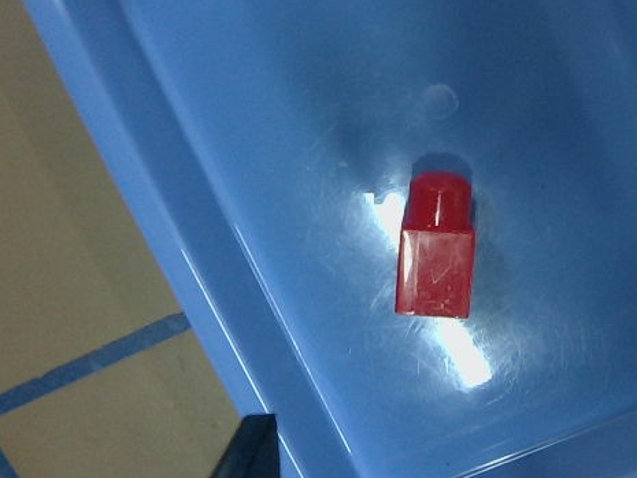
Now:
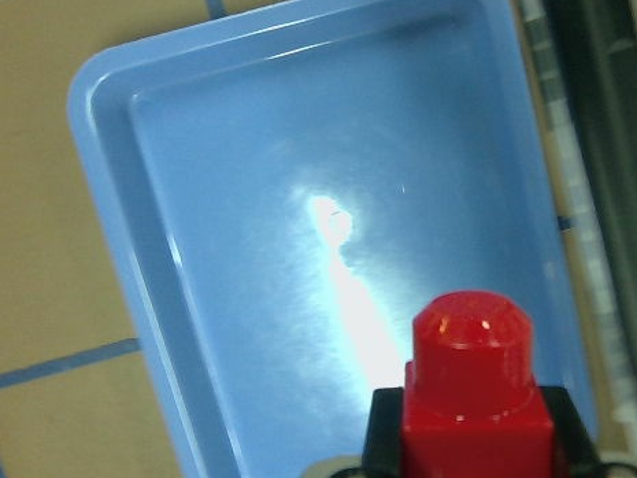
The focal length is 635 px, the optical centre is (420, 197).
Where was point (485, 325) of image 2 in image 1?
moved
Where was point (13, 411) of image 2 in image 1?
[39, 436]
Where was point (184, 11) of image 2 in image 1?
out of view
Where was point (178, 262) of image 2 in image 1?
[222, 194]
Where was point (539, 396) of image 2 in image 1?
on the gripper
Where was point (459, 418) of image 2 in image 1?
moved
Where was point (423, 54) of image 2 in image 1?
out of view
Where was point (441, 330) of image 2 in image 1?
moved
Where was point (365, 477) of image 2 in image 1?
on the gripper
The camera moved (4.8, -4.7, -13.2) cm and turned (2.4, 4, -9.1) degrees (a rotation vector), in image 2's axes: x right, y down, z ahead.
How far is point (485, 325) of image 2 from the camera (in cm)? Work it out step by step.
Match in image 1: it moved, so can't triangulate
Depth by eye: about 13.6 cm
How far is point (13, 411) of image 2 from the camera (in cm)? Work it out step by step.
Match in image 1: (39, 436)
Lens distortion: small
With the camera's turn undone = (39, 436) rotated by (-2.4, -4, 9.1) degrees = (-69, 408)
Shift in x = -69 - 13 = -82 px
Pixels from centre = -69 - 420 = -489 px
Depth = (focal length * move right - pixels from centre * move ahead) / shift = (635 * 4.8 - (-489) * (-13.2)) / (-82) = (3048 - 6454.8) / (-82) = -3406.8 / (-82) = 41.5 cm
